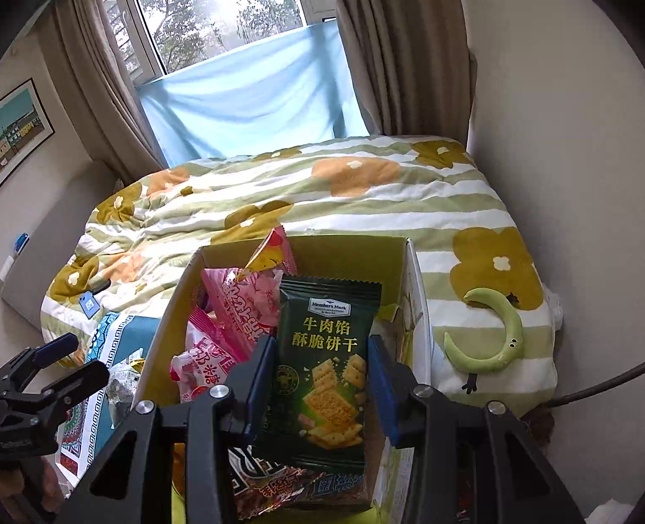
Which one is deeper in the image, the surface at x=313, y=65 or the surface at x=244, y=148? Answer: The surface at x=244, y=148.
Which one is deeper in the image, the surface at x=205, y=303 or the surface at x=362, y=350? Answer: The surface at x=205, y=303.
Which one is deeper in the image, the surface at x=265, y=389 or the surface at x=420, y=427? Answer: The surface at x=265, y=389.
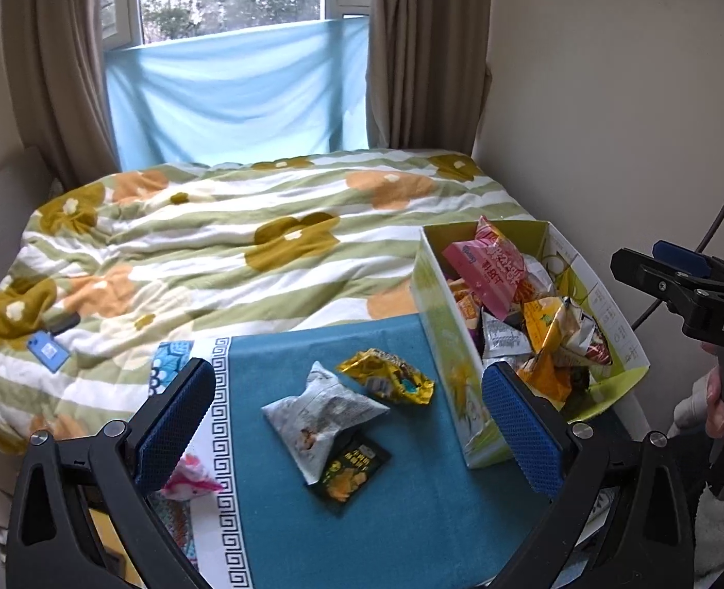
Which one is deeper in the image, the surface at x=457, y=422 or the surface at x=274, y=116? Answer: The surface at x=274, y=116.
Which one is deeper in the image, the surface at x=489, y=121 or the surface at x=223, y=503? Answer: The surface at x=489, y=121.
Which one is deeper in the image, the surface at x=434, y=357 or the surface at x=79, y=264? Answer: The surface at x=79, y=264.
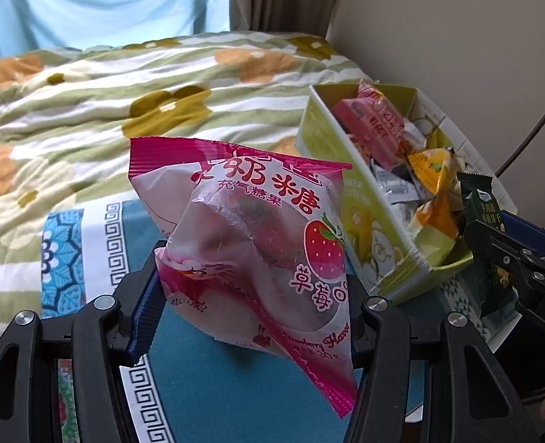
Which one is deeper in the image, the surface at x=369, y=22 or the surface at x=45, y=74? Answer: The surface at x=369, y=22.
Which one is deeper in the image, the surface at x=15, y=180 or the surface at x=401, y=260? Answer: The surface at x=15, y=180.
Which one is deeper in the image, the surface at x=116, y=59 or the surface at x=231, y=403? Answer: The surface at x=116, y=59.
